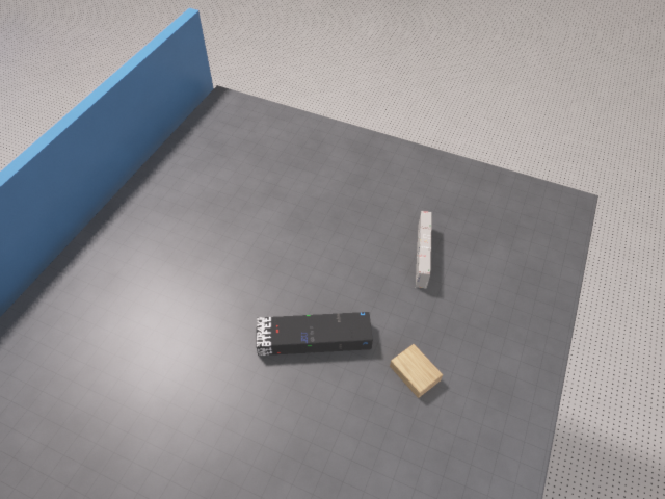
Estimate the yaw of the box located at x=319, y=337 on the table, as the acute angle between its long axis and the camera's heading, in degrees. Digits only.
85
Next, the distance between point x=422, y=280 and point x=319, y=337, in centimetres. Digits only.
17.0
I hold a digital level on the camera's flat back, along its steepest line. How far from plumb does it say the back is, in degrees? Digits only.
52
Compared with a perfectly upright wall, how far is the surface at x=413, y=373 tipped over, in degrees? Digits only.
89
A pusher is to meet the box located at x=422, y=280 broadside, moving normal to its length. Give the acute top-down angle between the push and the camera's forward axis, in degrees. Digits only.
83
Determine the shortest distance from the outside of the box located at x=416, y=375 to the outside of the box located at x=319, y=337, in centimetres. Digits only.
3.3
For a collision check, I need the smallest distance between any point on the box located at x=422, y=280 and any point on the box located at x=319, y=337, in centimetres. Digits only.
8.9
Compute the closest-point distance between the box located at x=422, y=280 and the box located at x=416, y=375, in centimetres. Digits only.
9.9
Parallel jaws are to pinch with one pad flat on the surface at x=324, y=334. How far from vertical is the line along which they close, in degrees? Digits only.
0
